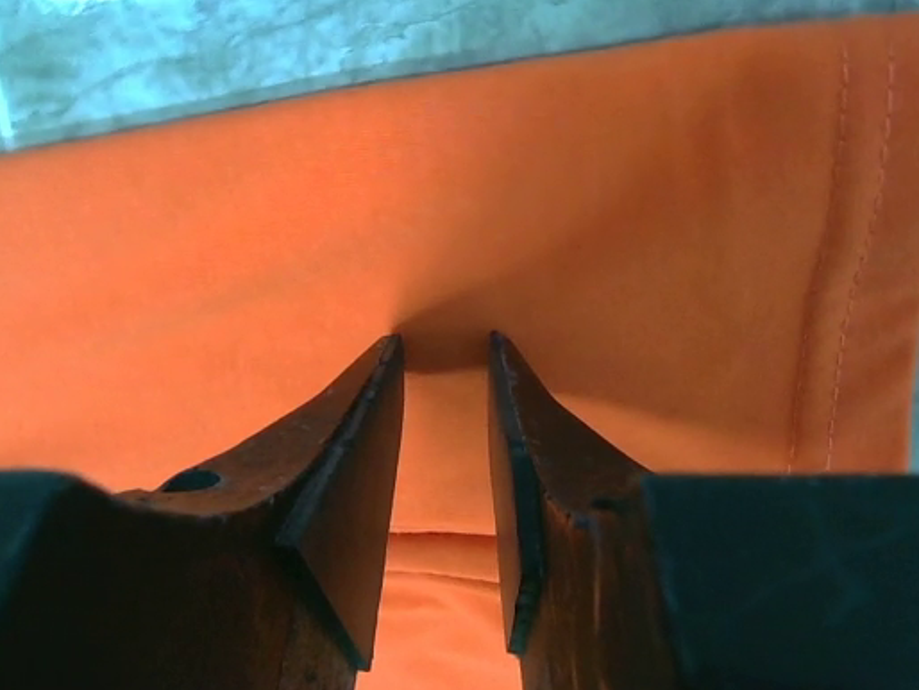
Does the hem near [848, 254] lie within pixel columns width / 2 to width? yes
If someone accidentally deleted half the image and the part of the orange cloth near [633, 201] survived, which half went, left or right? left
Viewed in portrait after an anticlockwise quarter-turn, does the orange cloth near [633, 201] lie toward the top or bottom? top
